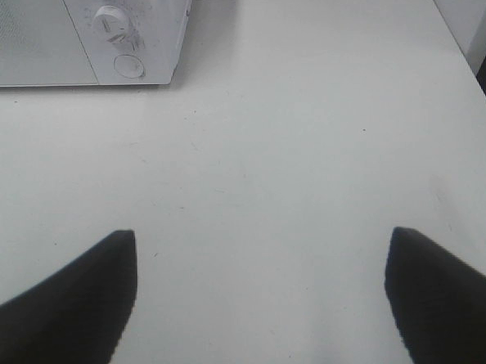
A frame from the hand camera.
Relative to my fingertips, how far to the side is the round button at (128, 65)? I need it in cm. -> left: 15.5 centimetres
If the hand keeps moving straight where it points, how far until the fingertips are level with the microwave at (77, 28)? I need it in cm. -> 38.5 centimetres
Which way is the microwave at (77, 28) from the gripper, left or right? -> left
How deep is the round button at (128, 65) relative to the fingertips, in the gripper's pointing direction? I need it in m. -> 0.407 metres
